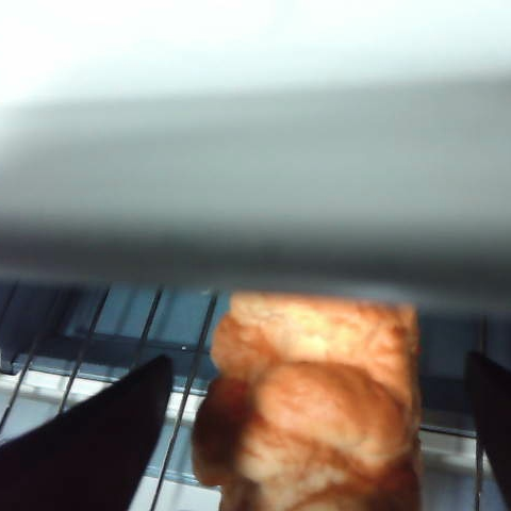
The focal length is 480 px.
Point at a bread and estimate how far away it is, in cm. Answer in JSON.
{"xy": [315, 416], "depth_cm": 9.7}
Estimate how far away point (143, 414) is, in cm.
10.5
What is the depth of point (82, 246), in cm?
12.2
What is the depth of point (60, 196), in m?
0.124
